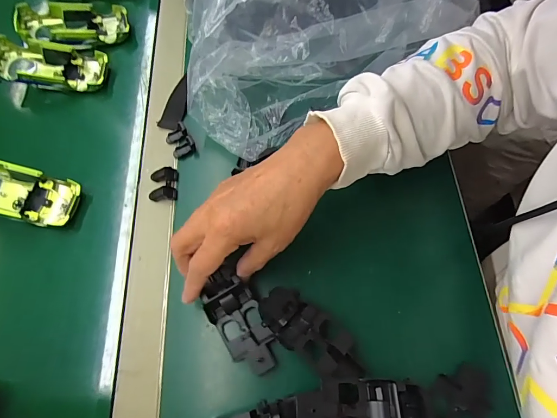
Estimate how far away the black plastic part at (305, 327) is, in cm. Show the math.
Edges: (266, 296), (361, 376)
True size ≈ 10.7 cm
Apparent size = √((361 - 266)² + (376 - 296)²) = 124 px
Focal length ≈ 340 px
Distance from the camera = focal length · true size / apparent size = 340 · 10.7 / 124 = 29.3 cm
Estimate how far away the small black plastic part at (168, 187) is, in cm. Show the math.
Edges: (163, 167), (163, 200)
True size ≈ 3.6 cm
Apparent size = 200 - 167 = 33 px
Distance from the camera = focal length · true size / apparent size = 340 · 3.6 / 33 = 37.1 cm
